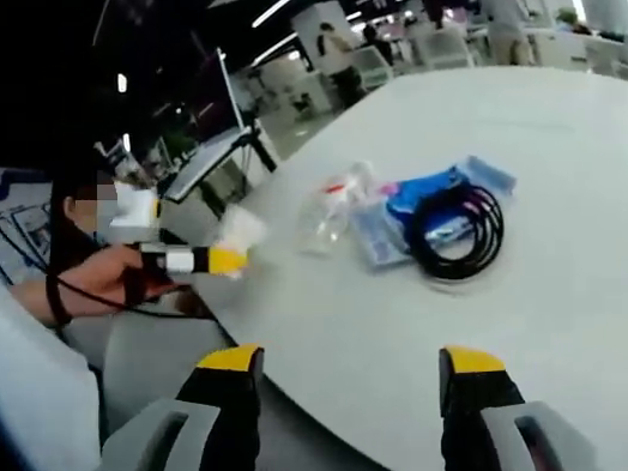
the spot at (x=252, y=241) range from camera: 12.2 inches
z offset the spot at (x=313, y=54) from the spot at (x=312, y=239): 144.8 inches
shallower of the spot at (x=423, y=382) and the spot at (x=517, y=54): The spot at (x=423, y=382)
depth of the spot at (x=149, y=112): 143.6 inches
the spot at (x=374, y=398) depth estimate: 7.3 inches
